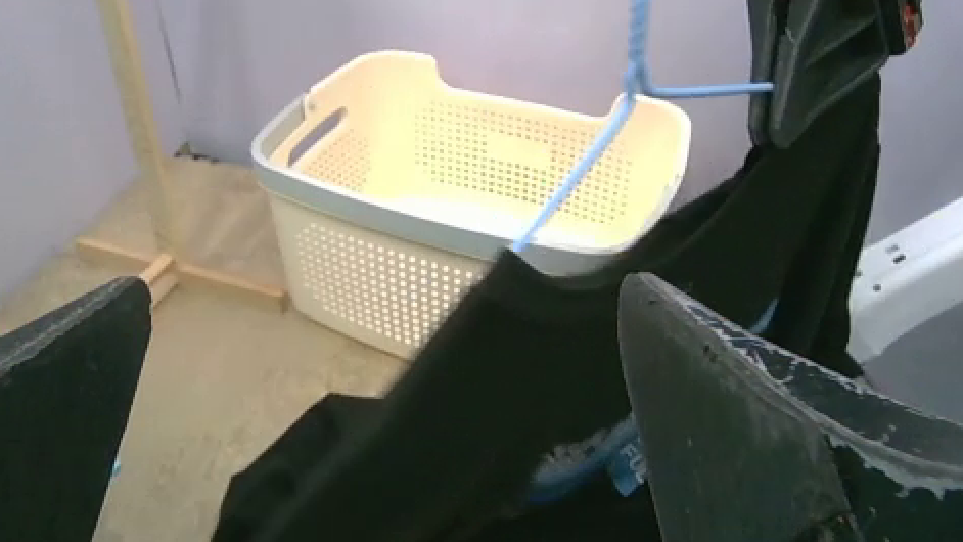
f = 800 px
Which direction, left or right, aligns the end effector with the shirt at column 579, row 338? right
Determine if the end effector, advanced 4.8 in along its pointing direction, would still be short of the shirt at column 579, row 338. no
